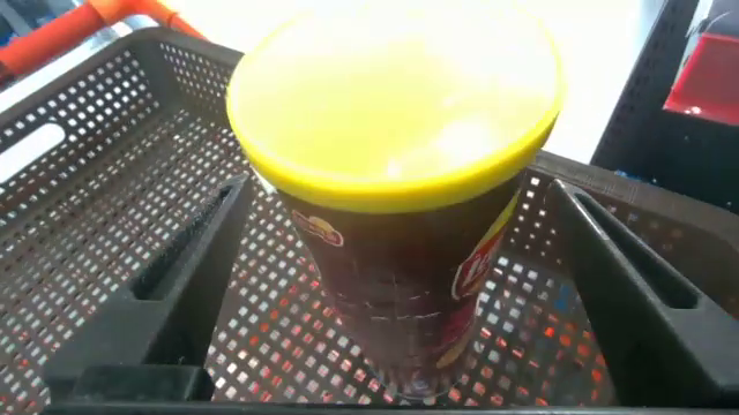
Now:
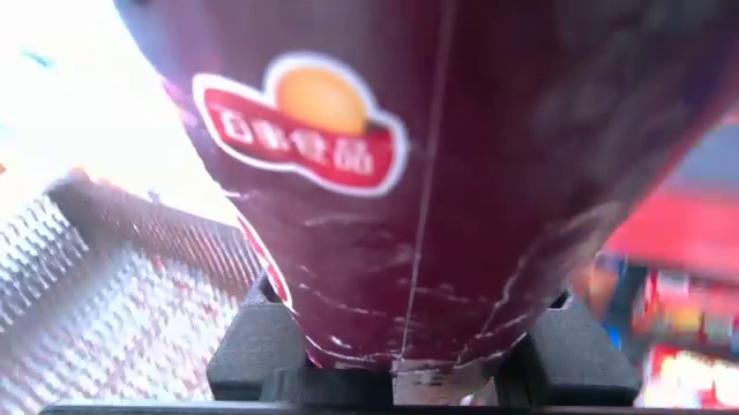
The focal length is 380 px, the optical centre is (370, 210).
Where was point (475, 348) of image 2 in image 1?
on the gripper
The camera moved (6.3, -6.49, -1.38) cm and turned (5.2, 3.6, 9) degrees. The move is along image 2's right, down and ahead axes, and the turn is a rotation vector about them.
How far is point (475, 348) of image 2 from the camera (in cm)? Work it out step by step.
Same point in image 1: it moves with the camera, so can't triangulate
Depth ≈ 6.5 cm
